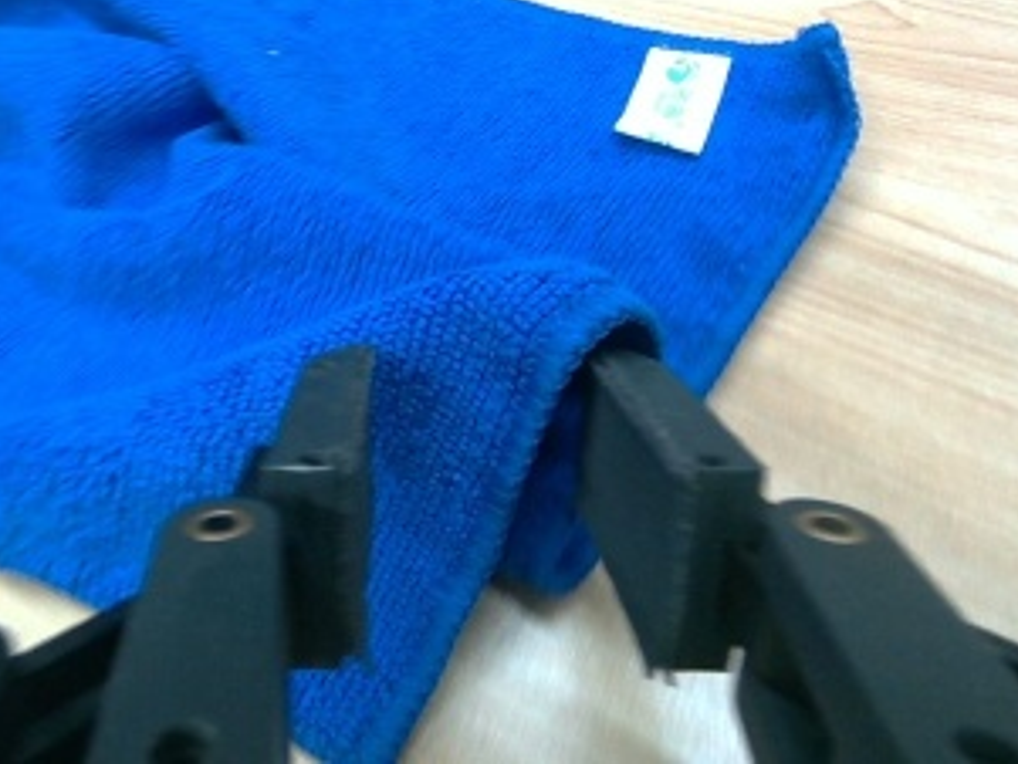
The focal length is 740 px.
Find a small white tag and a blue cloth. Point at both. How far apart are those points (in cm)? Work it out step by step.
Small white tag: at (671, 106), depth ≈ 17.8 cm
Blue cloth: at (130, 180), depth ≈ 17.1 cm
Difference across the image ≈ 13.0 cm
Depth difference = 17.8 − 17.1 = 0.7 cm
Total distance = √(difference across the image² + depth difference²) = √(13.0² + 0.7²) = 13.0 cm
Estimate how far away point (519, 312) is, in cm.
9.9
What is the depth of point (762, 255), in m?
0.149
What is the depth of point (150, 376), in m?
0.147
